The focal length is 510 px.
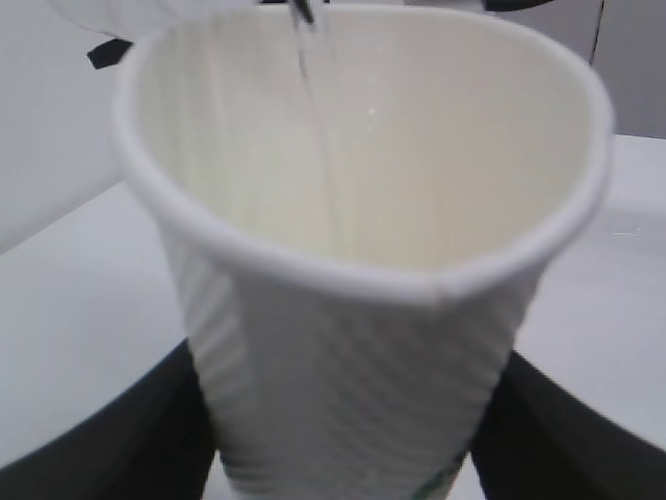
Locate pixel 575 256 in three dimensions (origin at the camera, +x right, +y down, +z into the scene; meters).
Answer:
(0.179, 0.018, 0.379)

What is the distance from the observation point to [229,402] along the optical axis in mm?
82

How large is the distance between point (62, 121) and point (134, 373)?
302mm

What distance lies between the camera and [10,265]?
427mm

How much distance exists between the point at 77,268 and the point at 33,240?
7.3 centimetres

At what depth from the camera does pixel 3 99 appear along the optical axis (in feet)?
1.467

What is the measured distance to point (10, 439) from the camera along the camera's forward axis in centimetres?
28.6

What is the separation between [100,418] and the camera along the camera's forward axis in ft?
0.269

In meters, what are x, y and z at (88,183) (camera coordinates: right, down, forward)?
(-0.258, -0.052, 0.544)

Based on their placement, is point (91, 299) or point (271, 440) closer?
point (271, 440)

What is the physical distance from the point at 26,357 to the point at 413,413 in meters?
0.342

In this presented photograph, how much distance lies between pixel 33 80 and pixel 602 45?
0.832 metres

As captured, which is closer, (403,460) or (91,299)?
(403,460)

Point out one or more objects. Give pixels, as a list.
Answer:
- cup [354, 344]

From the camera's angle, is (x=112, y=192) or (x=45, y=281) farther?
(x=112, y=192)

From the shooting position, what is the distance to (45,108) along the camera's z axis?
0.482 meters

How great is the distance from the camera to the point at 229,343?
70mm

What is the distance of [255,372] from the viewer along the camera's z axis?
0.071 m
